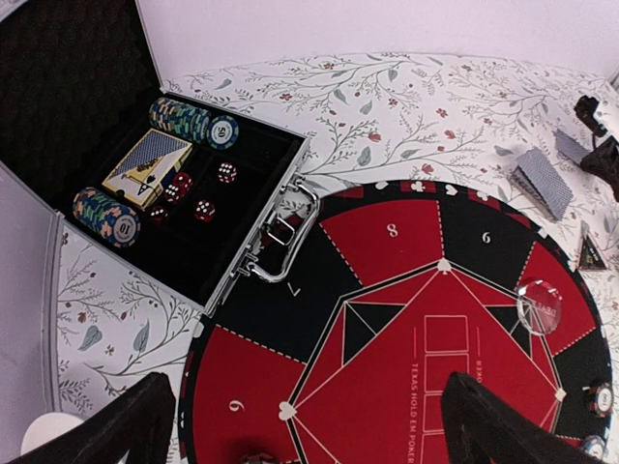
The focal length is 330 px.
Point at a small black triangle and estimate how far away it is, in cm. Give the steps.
Pixel: (377, 316)
Opposite edges: (375, 331), (376, 304)
Span in the image = sqrt((376 - 375)^2 + (331 - 304)^2) = 27 px
Real span ≈ 2.4 cm
Depth = focal length * real span / span in the image = 330 * 2.4 / 27 = 29.3 cm
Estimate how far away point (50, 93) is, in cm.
22.4
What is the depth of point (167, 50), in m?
0.380
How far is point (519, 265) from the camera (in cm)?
31.1
